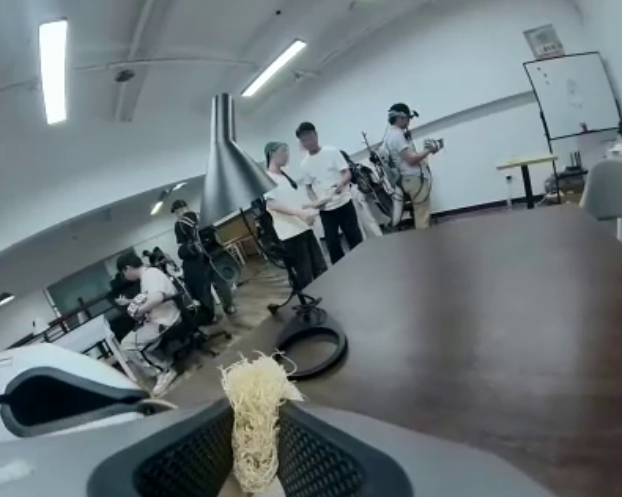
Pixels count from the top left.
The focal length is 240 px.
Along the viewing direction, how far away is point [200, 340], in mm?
Looks like 2224 mm.

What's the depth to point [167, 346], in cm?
Approximately 194.6 cm.

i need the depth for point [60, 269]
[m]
It's 2.787 m away.

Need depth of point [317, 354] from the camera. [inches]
Roughly 14.8 in.

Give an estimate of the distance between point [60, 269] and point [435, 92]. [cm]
I'd say 650.6 cm.

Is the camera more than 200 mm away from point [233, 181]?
yes

